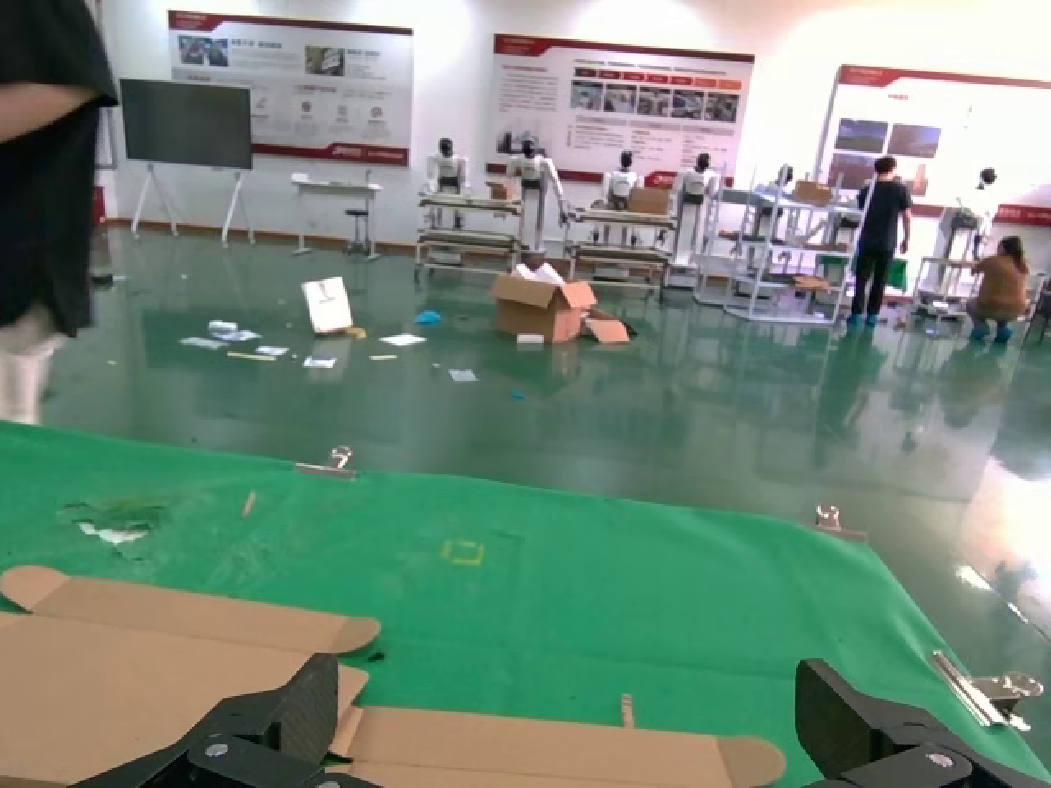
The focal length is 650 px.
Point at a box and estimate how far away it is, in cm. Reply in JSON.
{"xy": [531, 307], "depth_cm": 425.7}
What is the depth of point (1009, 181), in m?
4.219
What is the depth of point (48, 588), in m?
0.519
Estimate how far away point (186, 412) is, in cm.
255.3
